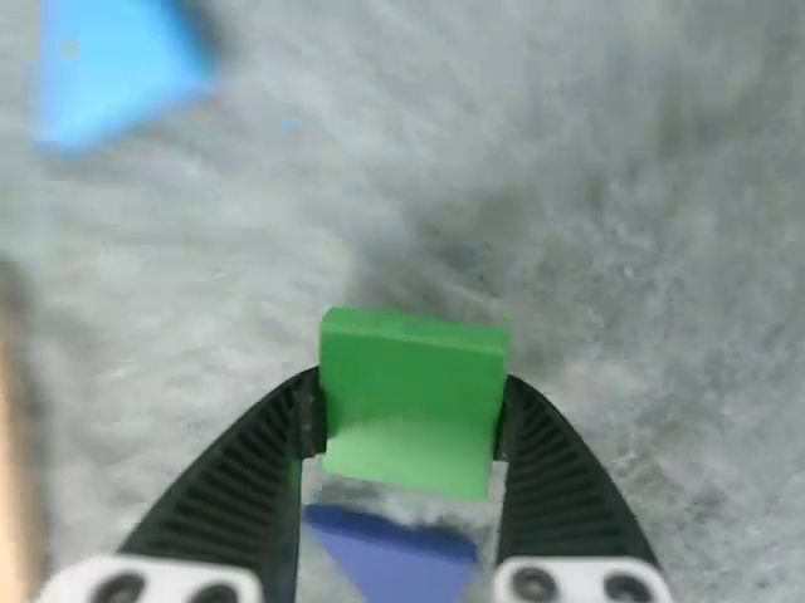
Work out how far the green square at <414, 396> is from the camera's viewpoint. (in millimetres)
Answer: 113 millimetres
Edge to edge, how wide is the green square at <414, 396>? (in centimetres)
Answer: 3.6 centimetres
